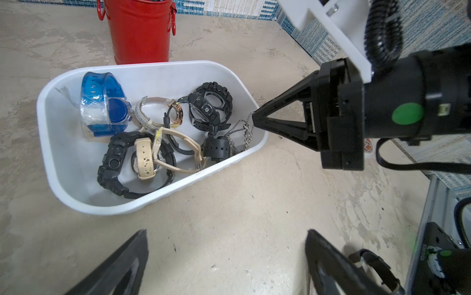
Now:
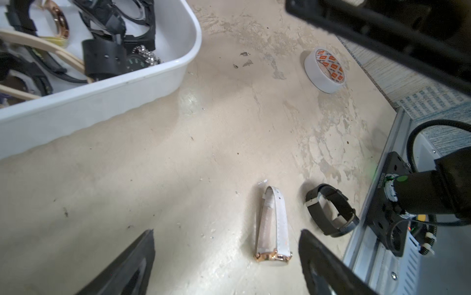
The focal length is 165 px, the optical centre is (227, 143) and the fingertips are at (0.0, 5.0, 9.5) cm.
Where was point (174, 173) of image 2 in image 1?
[241, 225]
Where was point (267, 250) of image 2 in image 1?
out of view
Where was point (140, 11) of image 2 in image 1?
[220, 103]
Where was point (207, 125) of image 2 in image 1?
[263, 186]
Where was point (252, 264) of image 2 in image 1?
out of view
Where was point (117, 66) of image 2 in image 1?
[224, 153]
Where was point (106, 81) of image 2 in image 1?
[220, 163]
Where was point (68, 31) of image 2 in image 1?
[182, 119]
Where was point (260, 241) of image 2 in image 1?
out of view
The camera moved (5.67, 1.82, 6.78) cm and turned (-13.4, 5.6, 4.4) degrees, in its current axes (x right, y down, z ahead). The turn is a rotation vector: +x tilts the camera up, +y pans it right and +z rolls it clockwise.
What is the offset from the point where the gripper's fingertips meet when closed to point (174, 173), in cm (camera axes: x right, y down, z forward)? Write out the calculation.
Match in image 1: (241, 225)
Lens distortion: small
Corrected for the turn = (241, 225) rotated by (13.4, -5.6, -4.4) degrees = (229, 180)
Shift in x = 229 - 174 = 55 px
Pixels from centre = 229 - 227 = 2 px
Depth = (focal length · move right - pixels from centre · move ahead) / shift = (165 · 5.67 - 2 · 6.78) / 55 = (935.55 - 13.56) / 55 = 921.99 / 55 = 16.8 cm
Right of the camera ≈ -5.4 cm
Down from the camera ≈ 2.9 cm
Offset = (right, down, depth) - fingertips = (-5.4, 2.9, 16.8) - (0.0, 5.0, 9.5) = (-5.4, -2.1, 7.3) cm
Between the fingers? no
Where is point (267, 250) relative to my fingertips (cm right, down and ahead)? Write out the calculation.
Match in image 1: out of view, so can't triangulate
Estimated depth ≈ 16.2 cm
Right of the camera ≈ 3.9 cm
Down from the camera ≈ 9.9 cm
Offset = (right, down, depth) - fingertips = (3.9, 9.9, 16.2) - (0.0, 5.0, 9.5) = (3.9, 4.9, 6.7) cm
Between the fingers? no
